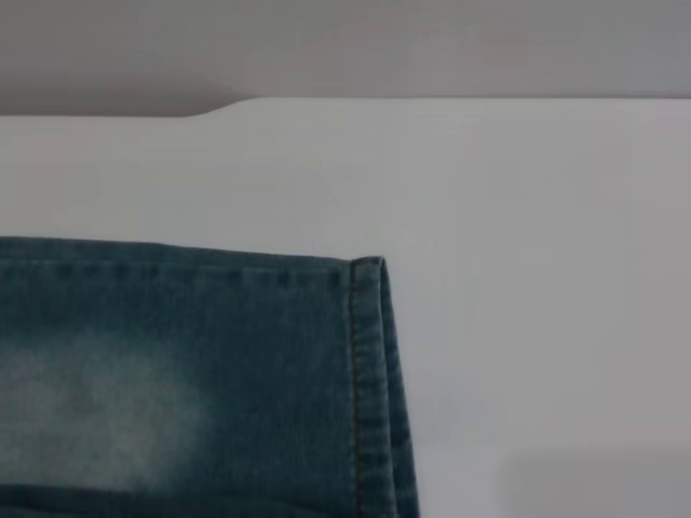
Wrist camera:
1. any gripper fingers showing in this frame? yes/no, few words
No, none visible
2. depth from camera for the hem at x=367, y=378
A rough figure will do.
The scene depth at the hem at x=367, y=378 is 315 millimeters.
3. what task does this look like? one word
Folding
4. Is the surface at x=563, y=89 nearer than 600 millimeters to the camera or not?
yes
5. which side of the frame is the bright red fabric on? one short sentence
The fabric on the left is blue, not bright red.
